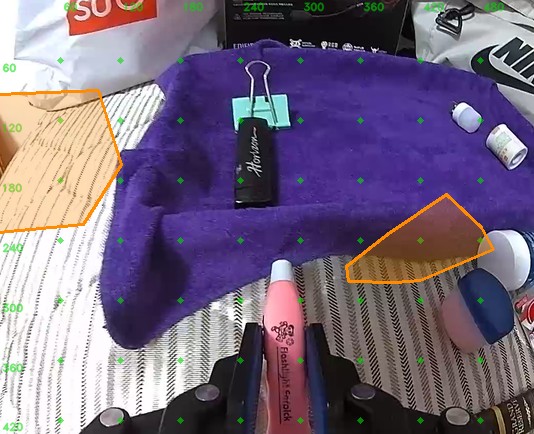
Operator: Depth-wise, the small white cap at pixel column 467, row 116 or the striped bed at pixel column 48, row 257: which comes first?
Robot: The striped bed
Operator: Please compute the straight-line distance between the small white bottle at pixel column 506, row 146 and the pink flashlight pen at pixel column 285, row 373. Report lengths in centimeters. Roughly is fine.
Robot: 25 cm
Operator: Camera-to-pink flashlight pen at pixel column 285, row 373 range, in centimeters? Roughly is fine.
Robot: 10 cm
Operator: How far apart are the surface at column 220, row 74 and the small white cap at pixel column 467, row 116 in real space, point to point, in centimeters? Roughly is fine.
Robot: 23 cm
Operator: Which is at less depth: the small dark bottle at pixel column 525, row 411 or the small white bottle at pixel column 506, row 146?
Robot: The small dark bottle
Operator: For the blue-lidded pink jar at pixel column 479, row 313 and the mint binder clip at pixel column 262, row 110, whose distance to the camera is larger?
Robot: The mint binder clip
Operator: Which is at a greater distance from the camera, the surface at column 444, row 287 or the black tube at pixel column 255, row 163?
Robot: The black tube at pixel column 255, row 163
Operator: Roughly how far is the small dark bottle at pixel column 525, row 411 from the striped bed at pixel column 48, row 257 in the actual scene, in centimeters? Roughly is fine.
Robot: 29 cm
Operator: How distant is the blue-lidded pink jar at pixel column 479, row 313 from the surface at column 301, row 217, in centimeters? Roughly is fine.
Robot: 9 cm
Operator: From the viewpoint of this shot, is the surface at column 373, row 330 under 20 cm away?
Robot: Yes
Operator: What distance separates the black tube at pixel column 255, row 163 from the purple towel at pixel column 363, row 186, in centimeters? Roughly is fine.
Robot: 7 cm
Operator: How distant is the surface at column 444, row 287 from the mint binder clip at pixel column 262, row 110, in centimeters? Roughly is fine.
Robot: 17 cm
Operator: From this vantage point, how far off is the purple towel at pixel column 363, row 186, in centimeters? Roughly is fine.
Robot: 19 cm
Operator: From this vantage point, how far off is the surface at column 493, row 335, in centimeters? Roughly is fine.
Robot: 10 cm
